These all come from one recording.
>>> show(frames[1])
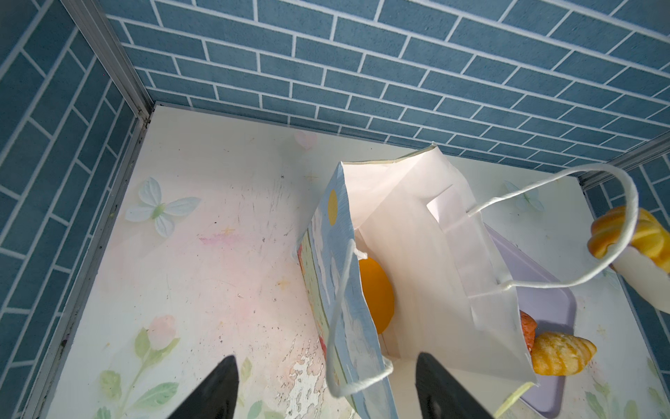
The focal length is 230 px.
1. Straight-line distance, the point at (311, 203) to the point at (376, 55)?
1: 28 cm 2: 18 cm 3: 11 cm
1
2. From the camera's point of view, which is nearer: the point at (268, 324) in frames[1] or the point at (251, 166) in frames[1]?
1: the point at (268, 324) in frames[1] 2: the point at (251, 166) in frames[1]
1
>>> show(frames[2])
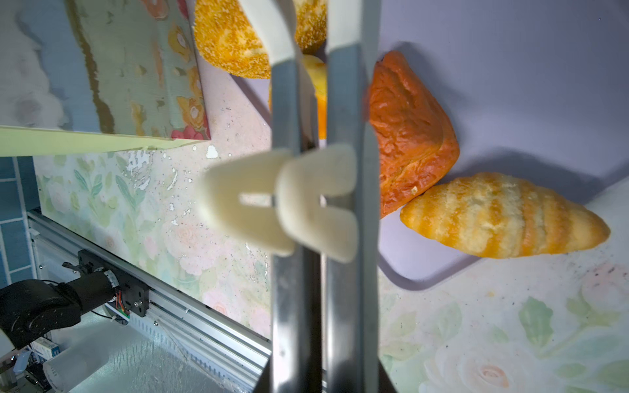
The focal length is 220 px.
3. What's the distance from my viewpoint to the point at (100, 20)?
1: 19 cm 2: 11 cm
1
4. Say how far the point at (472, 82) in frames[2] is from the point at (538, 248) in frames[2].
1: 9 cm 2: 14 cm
2
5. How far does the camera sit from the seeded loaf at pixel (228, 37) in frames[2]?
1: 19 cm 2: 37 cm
1
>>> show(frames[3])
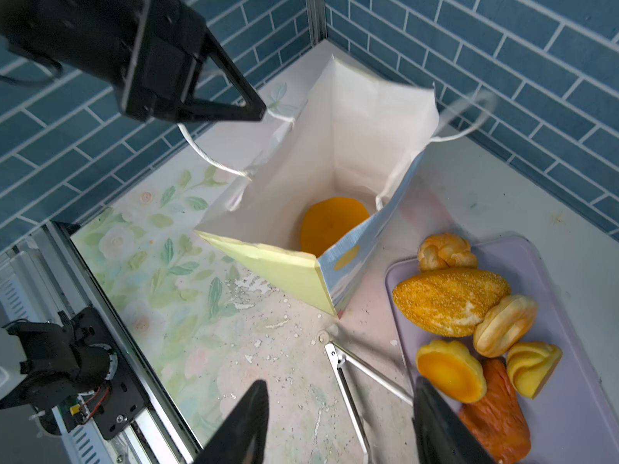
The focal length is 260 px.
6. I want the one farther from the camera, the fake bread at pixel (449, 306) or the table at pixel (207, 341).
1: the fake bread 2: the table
2
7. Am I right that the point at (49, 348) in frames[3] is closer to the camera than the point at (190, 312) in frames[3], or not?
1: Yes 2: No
1
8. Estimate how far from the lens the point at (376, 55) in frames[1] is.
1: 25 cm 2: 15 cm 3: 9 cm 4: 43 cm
4
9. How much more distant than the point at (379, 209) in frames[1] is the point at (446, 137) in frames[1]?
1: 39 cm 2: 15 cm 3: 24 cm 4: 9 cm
3
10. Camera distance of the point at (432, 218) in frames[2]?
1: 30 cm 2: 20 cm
2
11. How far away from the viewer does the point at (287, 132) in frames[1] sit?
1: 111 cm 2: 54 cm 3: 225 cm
2
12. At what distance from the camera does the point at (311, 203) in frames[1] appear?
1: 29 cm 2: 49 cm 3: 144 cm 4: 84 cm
2
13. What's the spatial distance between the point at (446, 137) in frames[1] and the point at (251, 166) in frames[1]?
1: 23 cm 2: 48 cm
2
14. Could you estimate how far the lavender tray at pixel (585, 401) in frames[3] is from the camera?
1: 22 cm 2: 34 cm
2
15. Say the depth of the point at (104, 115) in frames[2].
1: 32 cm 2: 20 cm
2
